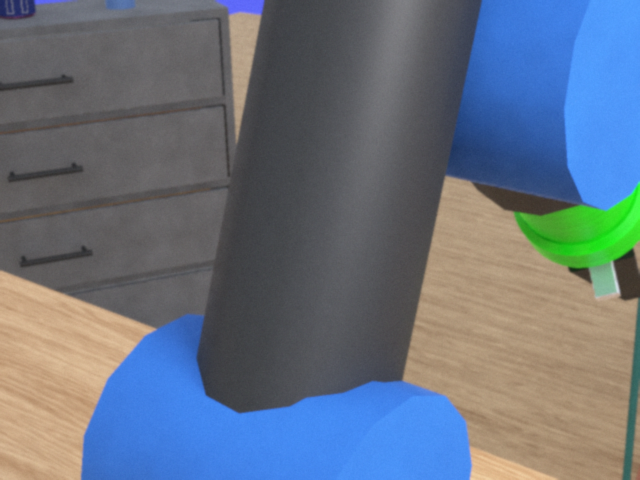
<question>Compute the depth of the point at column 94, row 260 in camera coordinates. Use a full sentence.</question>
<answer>In this image, the depth of the point at column 94, row 260 is roughly 202.3cm.</answer>
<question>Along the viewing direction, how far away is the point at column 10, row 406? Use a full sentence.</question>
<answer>Measured from the camera, the point at column 10, row 406 is 81.9cm away.</answer>
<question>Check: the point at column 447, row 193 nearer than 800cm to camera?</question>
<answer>Yes.</answer>
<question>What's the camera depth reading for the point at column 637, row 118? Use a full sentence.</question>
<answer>Along the camera's viewing axis, the point at column 637, row 118 is 43.8cm out.</answer>
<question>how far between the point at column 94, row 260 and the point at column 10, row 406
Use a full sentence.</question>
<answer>The distance of the point at column 94, row 260 from the point at column 10, row 406 is about 122.1cm.</answer>
